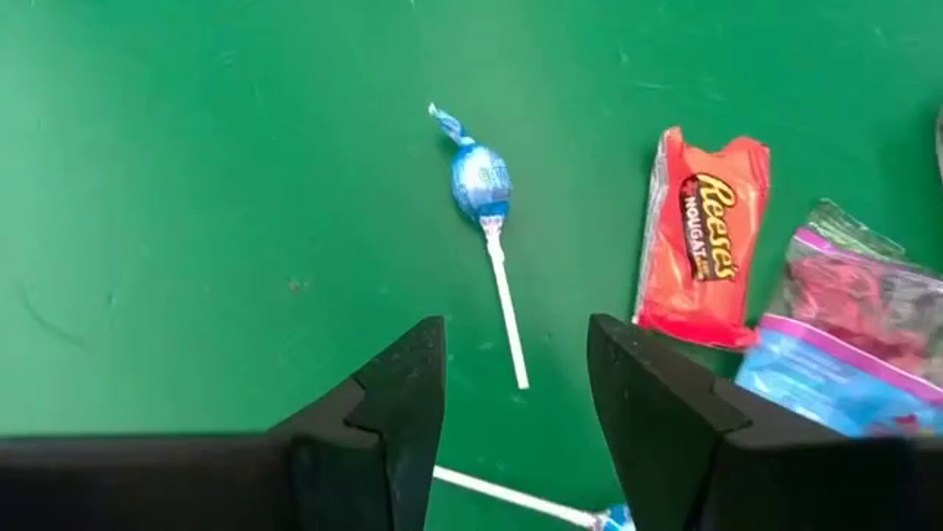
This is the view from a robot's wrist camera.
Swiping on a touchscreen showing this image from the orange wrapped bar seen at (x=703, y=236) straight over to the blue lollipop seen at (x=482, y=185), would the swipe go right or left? Left
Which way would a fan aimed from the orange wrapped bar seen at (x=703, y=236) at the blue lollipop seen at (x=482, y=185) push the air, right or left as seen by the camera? Left
